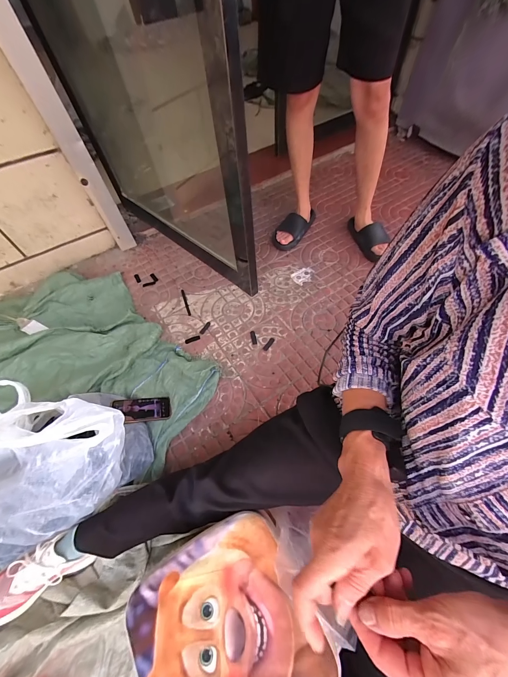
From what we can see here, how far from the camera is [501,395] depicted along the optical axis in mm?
171

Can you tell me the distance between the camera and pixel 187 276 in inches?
45.90

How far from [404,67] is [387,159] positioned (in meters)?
0.70

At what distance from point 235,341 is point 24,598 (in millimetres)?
778

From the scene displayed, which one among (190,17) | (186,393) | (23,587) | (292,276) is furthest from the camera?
(292,276)

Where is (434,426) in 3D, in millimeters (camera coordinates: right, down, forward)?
(149, 73, 219)

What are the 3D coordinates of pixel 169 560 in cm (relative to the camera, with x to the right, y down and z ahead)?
(-14.0, 37.1, 44.2)

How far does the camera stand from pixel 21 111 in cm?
82.2

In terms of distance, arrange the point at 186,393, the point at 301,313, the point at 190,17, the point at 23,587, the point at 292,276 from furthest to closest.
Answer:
1. the point at 292,276
2. the point at 301,313
3. the point at 186,393
4. the point at 23,587
5. the point at 190,17

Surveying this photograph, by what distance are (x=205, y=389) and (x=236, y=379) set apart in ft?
0.35

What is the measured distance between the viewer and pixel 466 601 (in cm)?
19.6

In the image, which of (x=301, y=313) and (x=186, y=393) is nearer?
(x=186, y=393)

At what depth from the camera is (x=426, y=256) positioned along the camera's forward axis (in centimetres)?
20.0

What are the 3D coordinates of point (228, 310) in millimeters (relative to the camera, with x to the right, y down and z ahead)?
(-100, -109, 1043)

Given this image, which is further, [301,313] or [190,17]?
[301,313]

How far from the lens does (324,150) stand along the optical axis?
1.71 m

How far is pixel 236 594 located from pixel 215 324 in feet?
2.47

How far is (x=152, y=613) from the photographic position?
40.7 cm

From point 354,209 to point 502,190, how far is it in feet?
4.84

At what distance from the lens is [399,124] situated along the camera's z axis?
6.129 ft

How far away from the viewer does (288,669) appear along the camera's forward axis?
37.9cm

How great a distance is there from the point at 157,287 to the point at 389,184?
4.812 feet

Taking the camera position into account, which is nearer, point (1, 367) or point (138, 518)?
point (138, 518)
